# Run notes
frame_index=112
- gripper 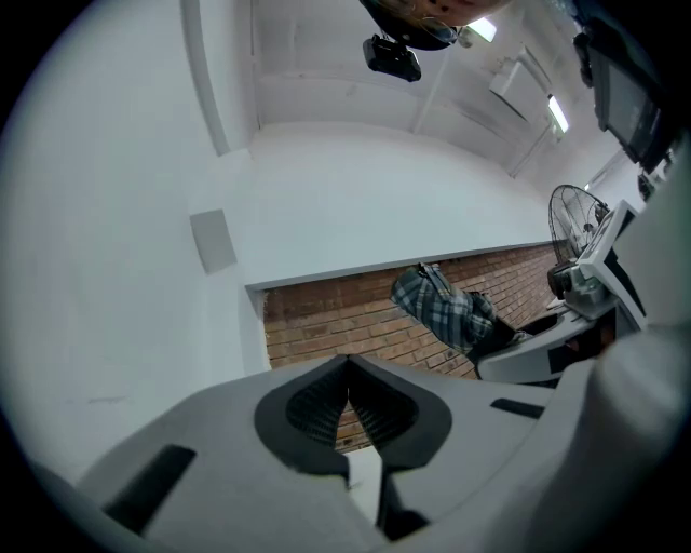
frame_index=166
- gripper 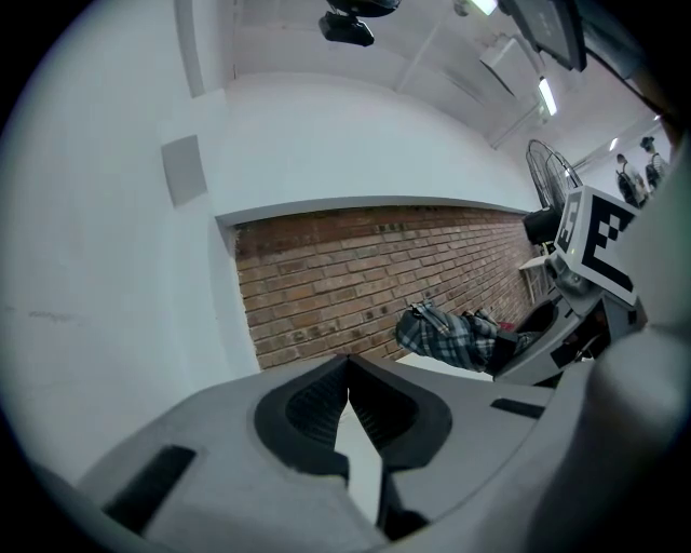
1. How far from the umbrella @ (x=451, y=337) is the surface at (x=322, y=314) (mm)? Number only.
590
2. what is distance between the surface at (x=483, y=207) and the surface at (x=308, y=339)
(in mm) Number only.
1811
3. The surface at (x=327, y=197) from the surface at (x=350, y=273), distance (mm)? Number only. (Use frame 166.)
357
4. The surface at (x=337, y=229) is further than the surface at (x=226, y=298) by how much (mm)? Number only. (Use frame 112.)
241
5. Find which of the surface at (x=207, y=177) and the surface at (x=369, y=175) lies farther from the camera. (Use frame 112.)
surface at (x=369, y=175)
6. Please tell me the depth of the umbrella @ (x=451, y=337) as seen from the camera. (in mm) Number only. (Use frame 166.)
146
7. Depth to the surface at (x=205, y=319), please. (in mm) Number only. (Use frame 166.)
382
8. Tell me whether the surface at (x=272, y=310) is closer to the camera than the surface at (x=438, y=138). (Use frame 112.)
Yes
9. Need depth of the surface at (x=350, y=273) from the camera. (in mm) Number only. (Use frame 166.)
764
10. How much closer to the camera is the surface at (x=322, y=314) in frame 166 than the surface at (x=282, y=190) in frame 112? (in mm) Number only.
139
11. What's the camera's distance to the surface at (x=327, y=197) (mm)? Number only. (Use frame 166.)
643
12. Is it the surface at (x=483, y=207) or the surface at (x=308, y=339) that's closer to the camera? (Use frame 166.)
surface at (x=308, y=339)
